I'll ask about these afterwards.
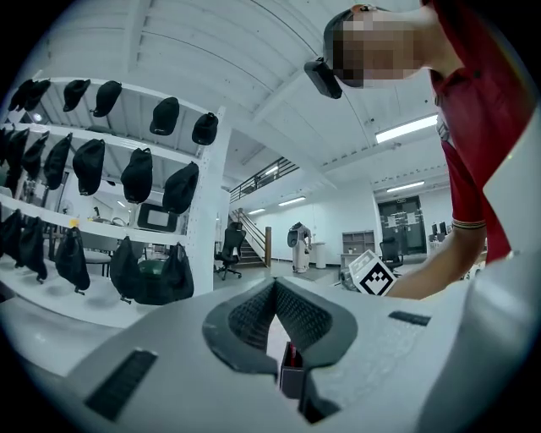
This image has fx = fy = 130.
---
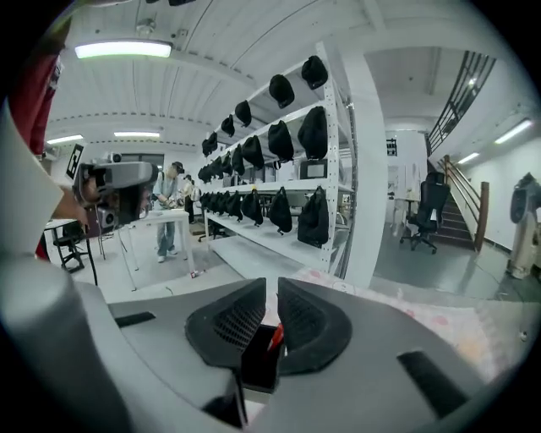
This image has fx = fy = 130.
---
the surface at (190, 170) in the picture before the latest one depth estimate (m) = 0.54
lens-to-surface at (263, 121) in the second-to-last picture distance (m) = 1.81
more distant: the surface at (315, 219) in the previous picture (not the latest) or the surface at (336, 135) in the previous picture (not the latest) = surface at (315, 219) in the previous picture (not the latest)
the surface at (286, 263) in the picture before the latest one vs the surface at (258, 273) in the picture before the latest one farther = surface at (286, 263) in the picture before the latest one
